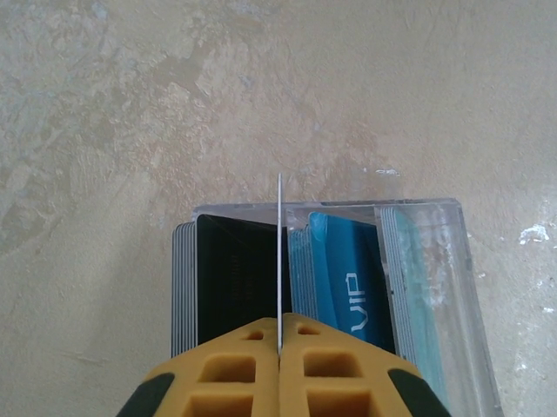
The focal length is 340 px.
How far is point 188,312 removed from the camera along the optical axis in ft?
0.330

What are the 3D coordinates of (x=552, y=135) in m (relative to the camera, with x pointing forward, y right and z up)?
(0.182, 0.150, 0.038)

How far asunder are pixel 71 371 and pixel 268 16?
9.13 inches

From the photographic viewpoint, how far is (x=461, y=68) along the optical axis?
197 millimetres

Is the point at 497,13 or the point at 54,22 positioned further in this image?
the point at 54,22

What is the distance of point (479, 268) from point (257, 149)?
0.428 feet

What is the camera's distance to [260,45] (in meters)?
0.211

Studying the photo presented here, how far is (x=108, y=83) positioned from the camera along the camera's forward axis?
212mm

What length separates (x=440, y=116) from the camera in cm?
19.0

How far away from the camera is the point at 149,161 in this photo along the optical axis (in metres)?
0.196

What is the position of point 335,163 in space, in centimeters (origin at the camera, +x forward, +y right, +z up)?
(18.7, 3.3, 2.3)

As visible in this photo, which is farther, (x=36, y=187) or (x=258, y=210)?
(x=36, y=187)

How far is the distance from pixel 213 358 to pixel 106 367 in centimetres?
13.1

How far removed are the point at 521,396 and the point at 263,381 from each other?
155 millimetres

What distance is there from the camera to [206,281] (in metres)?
0.105

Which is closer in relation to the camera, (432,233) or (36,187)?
(432,233)

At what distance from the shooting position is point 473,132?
186 mm

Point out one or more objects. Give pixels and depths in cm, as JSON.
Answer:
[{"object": "black card", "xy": [236, 278], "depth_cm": 11.2}, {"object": "blue card", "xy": [348, 287], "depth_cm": 12.3}]
